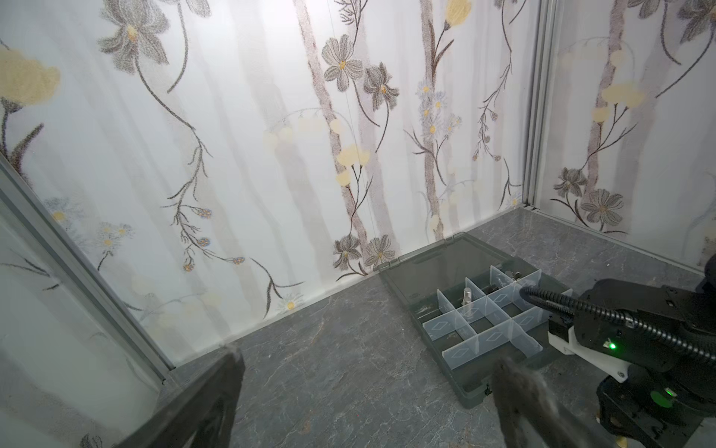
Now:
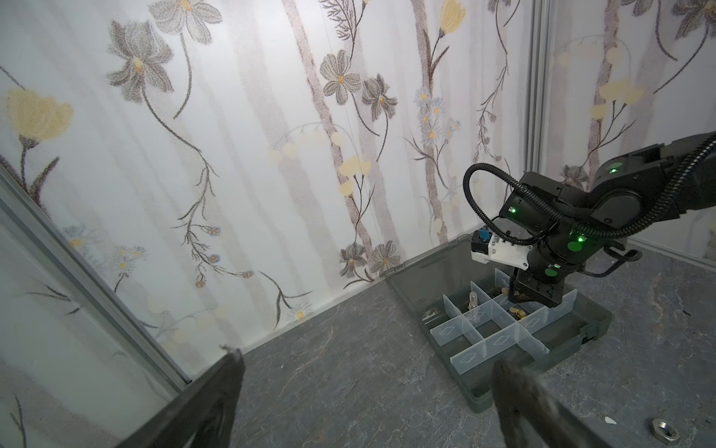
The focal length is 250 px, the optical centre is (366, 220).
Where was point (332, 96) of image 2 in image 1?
[333, 82]
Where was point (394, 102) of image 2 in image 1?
[396, 93]
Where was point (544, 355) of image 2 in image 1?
[537, 353]
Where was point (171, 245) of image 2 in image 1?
[159, 225]
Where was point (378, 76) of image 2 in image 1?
[381, 65]
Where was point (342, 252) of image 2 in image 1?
[337, 244]
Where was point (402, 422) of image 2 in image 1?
[390, 416]
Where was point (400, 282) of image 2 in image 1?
[394, 277]
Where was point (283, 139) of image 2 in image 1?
[280, 122]
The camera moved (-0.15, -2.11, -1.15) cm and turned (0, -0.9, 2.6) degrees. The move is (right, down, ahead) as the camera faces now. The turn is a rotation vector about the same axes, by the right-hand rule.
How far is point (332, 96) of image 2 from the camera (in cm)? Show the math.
Same point in image 1: (333, 82)
Lens distortion: small, but non-square pixels can throw off triangulation
Depth: about 57.7 cm
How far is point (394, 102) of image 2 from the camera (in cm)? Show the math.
Same point in image 1: (396, 93)
Lens distortion: small, but non-square pixels can throw off triangulation
Depth: about 64.1 cm
